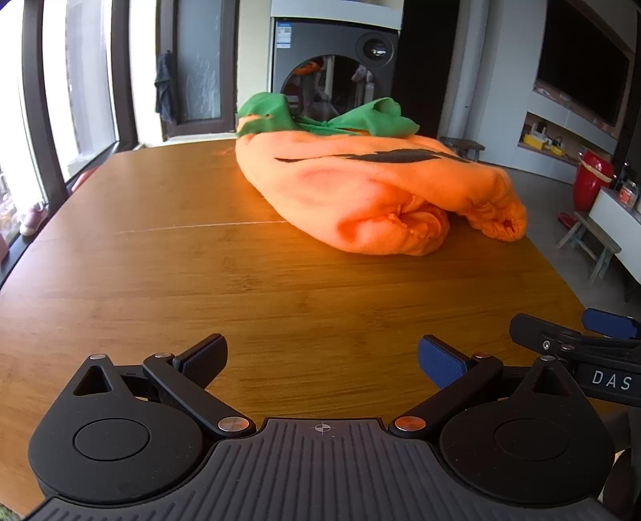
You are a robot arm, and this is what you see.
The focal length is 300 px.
how much deeper in the frame is point (x=341, y=16) than point (x=325, y=390)
Round it.
0.98 m
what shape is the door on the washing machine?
round
Where along the depth axis is the orange fleece garment located at (x=369, y=192), counting from the camera? Round it.
0.22 m
More than 0.43 m between the camera and the wooden table located at (x=200, y=281)?
No
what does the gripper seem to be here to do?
probably handle or fold the cloth item
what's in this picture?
a gripper is held over a wooden table with a bunched-up orange and green piece of fabric on it, and there's a front-loading washing machine and a living area in the background.
camera to point (x=473, y=137) distance pls
Round it.
2.05 m
